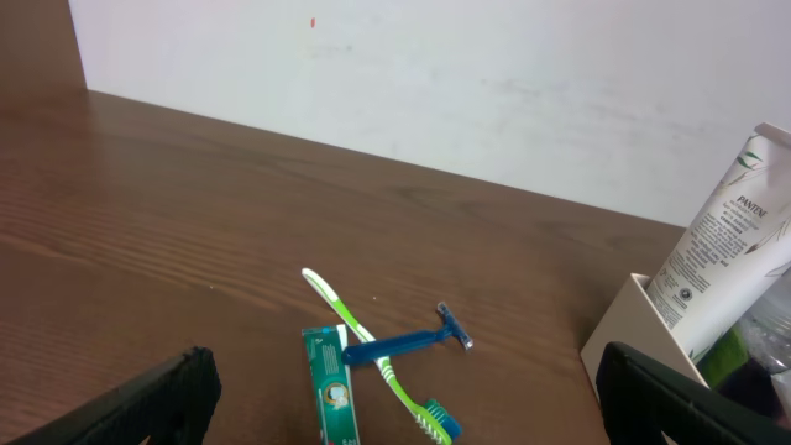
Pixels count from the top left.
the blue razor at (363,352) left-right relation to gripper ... Left
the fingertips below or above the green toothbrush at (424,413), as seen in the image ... Above
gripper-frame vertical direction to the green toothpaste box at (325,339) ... Down
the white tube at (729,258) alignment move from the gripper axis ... 201 mm right / 53 mm down
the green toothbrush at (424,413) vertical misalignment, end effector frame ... 152 mm down
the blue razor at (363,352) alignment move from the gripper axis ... 24 mm left / 136 mm down
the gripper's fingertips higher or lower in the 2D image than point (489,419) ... Higher
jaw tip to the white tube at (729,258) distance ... 249 mm
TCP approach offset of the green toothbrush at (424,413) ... 108 mm
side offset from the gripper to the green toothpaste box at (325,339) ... 53 mm left
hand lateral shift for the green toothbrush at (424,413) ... 17 mm right
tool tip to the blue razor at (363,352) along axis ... 145 mm
